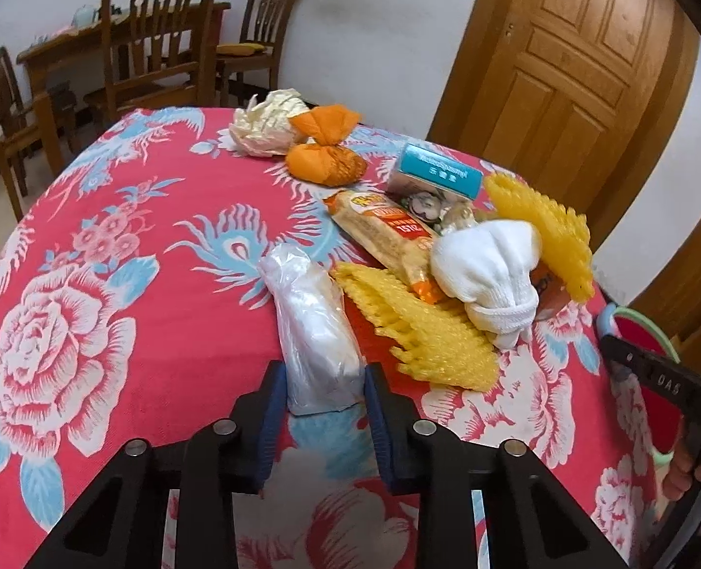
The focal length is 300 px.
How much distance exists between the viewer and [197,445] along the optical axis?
0.206 feet

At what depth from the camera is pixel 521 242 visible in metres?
0.128

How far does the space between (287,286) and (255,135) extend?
6.19 inches

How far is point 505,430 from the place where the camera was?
0.134 meters

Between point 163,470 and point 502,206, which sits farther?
point 502,206

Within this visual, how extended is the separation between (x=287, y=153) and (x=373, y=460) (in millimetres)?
216

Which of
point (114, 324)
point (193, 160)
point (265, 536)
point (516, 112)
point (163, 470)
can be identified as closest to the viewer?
point (163, 470)

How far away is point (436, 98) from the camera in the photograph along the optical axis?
1.183m

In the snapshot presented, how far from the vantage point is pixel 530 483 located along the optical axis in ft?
0.175

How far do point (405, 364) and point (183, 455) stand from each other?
0.301 ft

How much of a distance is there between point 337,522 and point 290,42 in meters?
1.999

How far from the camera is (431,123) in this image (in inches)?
49.42

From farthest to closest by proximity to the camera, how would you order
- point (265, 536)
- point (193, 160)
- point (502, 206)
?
point (193, 160)
point (502, 206)
point (265, 536)

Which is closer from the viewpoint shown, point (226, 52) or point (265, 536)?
point (265, 536)

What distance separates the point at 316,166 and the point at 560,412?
245mm

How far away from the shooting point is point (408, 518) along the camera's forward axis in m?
0.098

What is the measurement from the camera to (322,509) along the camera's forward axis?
94 millimetres

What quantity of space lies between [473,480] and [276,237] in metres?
0.164

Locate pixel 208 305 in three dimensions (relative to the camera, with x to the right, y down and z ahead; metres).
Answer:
(-0.071, 0.010, 0.140)

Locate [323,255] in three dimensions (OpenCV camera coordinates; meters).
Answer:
(-0.016, -0.017, 0.180)

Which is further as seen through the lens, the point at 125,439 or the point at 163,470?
the point at 125,439

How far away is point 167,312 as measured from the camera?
0.130 meters

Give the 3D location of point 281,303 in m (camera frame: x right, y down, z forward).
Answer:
(-0.030, 0.008, 0.131)
